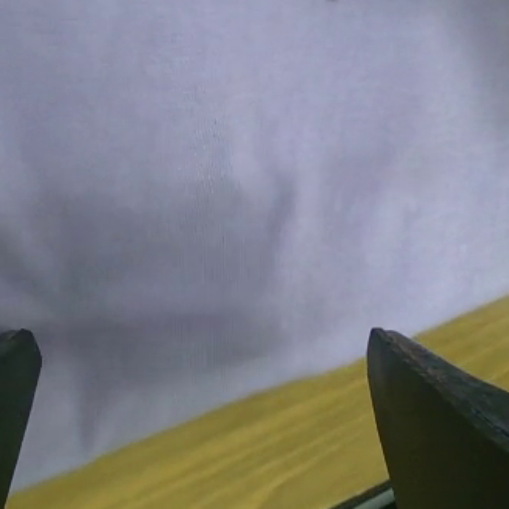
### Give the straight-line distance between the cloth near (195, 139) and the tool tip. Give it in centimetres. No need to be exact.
6 centimetres.

